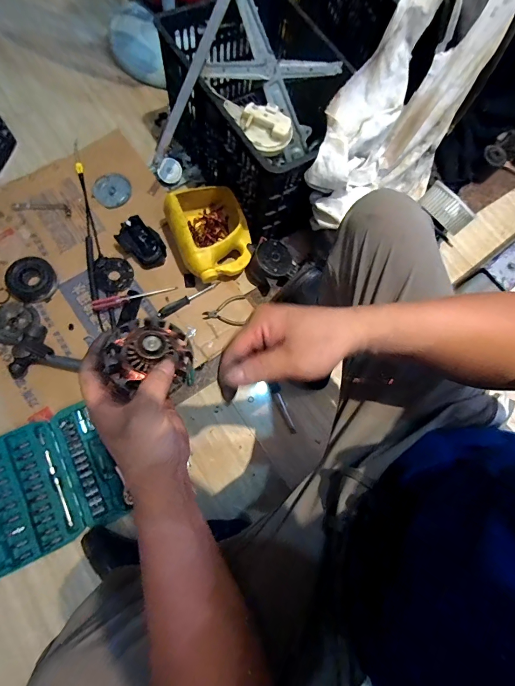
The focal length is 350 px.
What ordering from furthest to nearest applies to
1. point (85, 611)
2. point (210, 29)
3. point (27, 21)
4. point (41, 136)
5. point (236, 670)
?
point (27, 21)
point (41, 136)
point (210, 29)
point (85, 611)
point (236, 670)

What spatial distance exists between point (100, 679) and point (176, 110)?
3.068 feet

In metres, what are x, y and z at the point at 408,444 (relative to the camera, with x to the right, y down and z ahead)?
(0.184, 0.124, 0.421)

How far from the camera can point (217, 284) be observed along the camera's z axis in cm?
89.4

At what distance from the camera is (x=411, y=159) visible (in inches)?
37.13

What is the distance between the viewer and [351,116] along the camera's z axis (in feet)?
2.573

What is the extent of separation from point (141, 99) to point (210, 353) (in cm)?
85.8

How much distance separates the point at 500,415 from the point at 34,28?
173.2 centimetres

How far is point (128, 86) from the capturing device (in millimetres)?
1071

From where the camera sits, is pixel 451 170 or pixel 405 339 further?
pixel 451 170

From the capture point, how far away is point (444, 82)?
77.7 cm

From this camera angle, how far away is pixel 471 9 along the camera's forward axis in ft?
2.242

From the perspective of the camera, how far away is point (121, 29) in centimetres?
109.4

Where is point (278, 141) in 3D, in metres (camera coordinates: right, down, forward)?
(0.045, -0.435, 0.745)

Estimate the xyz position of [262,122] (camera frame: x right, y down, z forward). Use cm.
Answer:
(1.0, -47.3, 74.1)

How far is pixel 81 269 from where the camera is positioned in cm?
87.0

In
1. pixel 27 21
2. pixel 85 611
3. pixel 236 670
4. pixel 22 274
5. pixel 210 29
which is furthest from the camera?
pixel 27 21

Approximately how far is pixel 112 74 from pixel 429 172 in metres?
1.022

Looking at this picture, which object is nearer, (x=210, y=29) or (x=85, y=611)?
(x=85, y=611)

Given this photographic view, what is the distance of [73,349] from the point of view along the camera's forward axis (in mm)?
813

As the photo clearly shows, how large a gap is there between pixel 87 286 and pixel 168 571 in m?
0.756

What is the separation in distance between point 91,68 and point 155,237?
2.324ft

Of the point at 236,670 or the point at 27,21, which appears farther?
the point at 27,21
